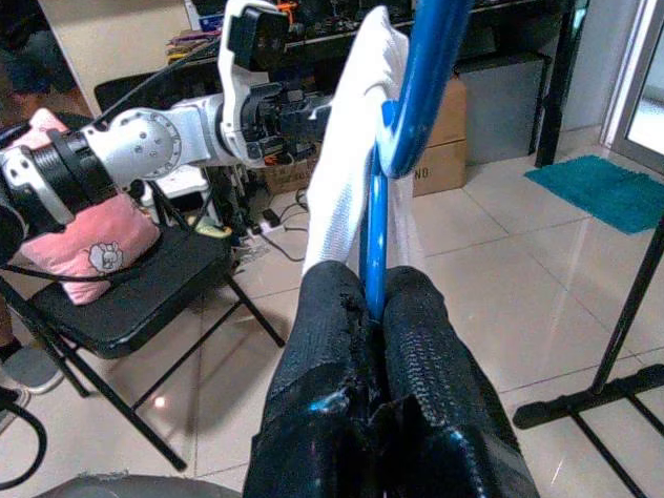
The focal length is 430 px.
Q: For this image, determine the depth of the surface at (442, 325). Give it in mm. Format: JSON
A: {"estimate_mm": 74}
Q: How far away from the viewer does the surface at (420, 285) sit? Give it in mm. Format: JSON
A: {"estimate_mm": 87}
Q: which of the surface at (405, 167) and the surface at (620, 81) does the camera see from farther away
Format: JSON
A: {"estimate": "surface at (620, 81)"}
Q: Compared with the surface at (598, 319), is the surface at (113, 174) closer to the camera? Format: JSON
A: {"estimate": true}
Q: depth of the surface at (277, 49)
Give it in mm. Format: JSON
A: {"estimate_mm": 332}
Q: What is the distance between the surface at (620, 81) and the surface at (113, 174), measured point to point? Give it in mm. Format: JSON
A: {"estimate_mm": 1969}
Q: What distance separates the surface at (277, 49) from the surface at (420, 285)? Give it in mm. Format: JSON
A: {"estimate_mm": 302}
